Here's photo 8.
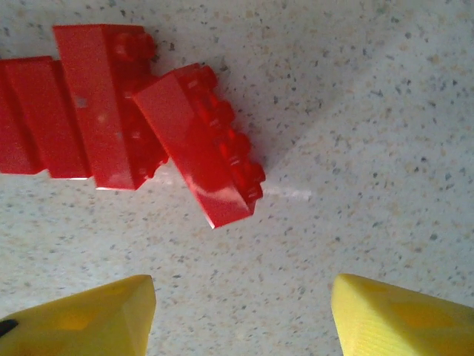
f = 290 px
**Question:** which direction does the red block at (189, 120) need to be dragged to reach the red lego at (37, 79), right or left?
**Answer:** left

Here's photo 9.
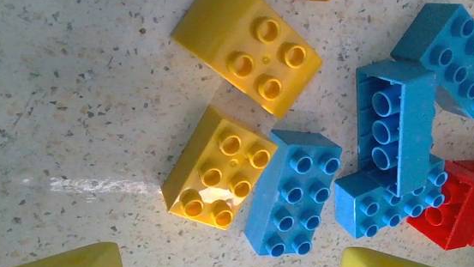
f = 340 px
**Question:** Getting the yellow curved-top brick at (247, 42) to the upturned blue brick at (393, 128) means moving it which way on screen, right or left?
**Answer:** right

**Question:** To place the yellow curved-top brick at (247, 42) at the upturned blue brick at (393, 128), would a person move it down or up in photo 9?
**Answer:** down

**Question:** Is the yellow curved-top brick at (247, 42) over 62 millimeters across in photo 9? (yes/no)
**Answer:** no

